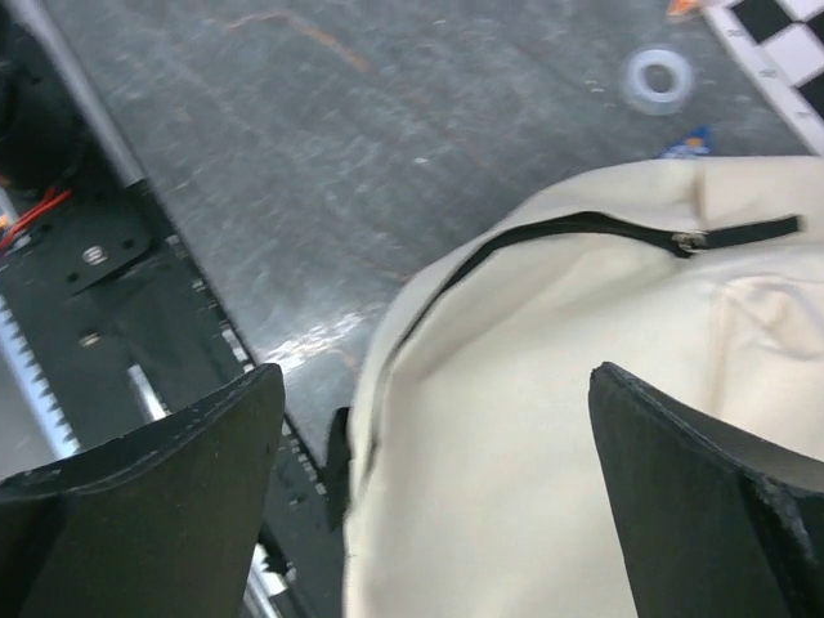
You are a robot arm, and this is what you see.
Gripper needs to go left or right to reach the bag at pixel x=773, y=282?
Relative to my fingers, the bag at pixel x=773, y=282 is on my right.
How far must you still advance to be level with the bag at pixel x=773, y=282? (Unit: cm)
The bag at pixel x=773, y=282 lies ahead of the gripper tips, along the gripper axis, by 9.7 centimetres.
